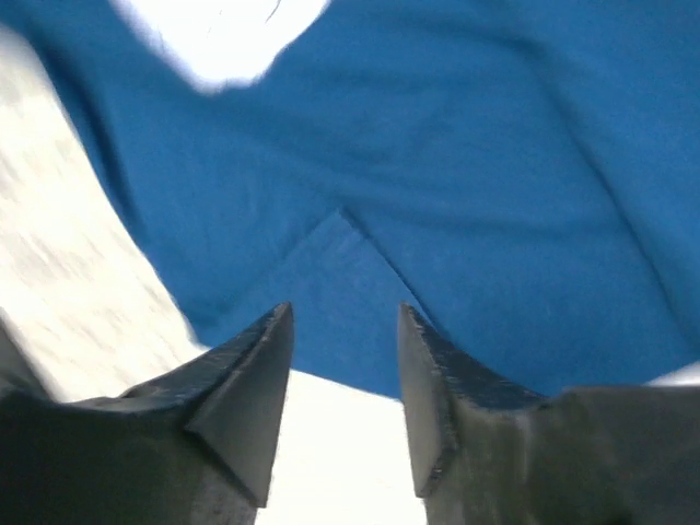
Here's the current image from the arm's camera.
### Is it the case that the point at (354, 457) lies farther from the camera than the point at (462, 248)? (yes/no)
yes

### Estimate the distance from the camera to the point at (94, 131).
10.7 inches

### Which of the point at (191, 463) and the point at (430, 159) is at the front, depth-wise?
the point at (191, 463)

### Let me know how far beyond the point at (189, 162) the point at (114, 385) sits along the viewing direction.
2.2 inches

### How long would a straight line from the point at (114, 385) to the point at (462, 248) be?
10.7 inches

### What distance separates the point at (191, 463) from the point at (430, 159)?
7.5 inches

